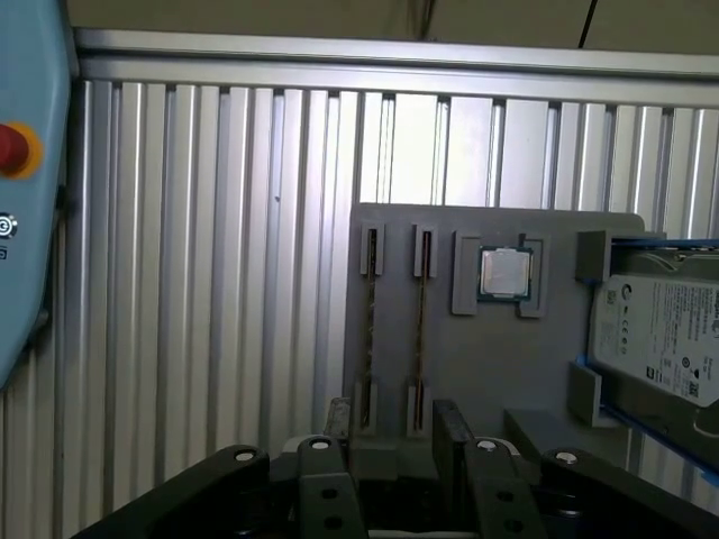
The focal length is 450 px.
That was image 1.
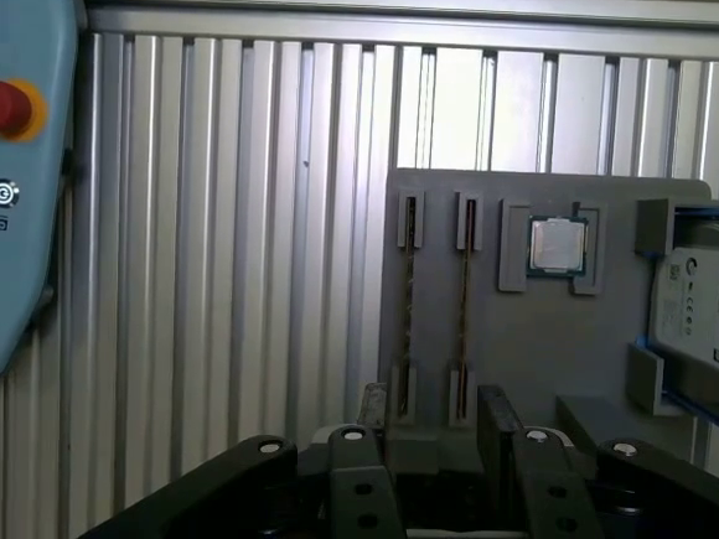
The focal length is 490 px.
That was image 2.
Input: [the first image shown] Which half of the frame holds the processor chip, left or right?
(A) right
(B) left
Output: (A) right
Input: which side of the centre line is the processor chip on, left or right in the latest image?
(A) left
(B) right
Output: (B) right
